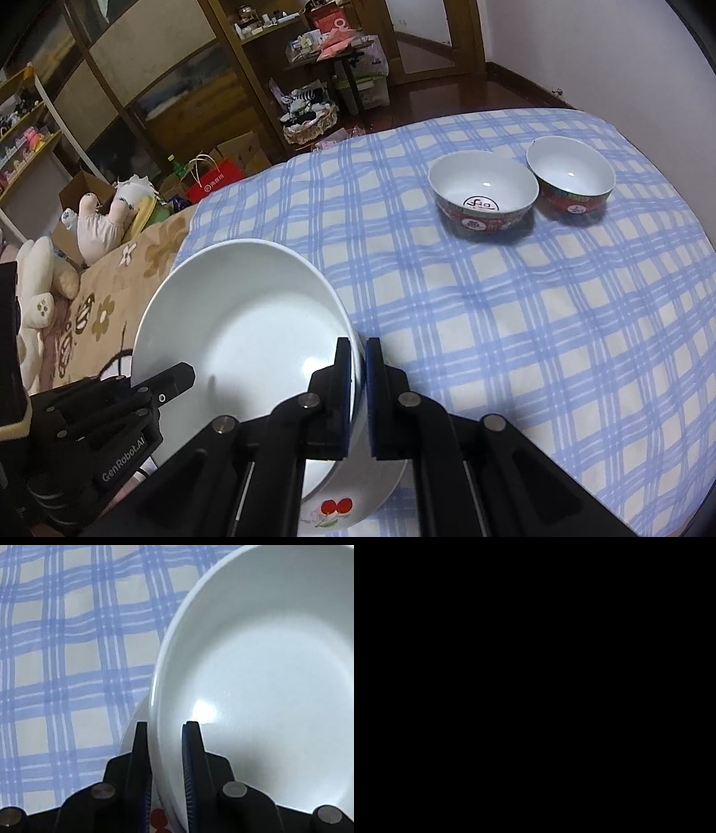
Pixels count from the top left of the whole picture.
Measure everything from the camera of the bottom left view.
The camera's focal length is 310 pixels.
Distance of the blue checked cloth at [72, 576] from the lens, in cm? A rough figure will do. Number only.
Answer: 27
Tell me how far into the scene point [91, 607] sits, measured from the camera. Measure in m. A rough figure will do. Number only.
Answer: 0.26
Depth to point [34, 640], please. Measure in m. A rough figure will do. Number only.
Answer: 0.24
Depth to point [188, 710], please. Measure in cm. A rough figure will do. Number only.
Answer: 15
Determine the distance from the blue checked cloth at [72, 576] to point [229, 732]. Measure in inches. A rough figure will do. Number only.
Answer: 9
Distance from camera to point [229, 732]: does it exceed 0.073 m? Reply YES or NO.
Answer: YES.
